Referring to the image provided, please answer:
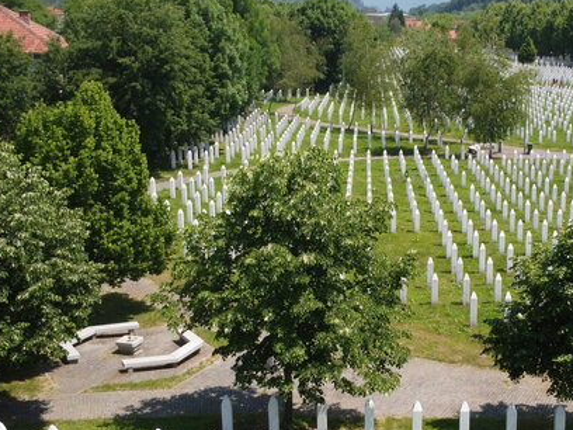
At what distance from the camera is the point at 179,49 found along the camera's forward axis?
36348 mm

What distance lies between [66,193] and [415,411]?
9108mm

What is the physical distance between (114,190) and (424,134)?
35.8 m

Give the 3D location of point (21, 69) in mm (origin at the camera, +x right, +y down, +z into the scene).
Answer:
(-10678, -5950, 33726)

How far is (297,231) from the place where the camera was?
1351cm

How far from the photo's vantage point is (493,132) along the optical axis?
45337 mm

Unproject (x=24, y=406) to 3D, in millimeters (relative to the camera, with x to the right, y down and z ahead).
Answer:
(-5099, 3765, 16535)

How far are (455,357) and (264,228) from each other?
6995mm

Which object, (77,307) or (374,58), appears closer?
(77,307)

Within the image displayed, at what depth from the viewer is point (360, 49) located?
6478 centimetres

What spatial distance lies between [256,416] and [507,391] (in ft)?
17.5

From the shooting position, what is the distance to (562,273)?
13.0 metres

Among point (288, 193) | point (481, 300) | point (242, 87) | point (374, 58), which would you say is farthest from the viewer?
point (374, 58)

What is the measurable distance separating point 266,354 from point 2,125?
22777 millimetres

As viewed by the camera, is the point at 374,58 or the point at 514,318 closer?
the point at 514,318

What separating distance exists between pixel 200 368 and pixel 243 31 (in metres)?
38.7

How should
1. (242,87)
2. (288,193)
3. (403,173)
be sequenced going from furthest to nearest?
(242,87) > (403,173) > (288,193)

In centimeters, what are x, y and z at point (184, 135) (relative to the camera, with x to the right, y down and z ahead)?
(-504, -400, 4063)

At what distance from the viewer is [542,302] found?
1361 centimetres

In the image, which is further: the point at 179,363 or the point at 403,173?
the point at 403,173

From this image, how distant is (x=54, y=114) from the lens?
834 inches

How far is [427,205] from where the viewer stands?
32798 millimetres

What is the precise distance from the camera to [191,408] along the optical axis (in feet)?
53.3
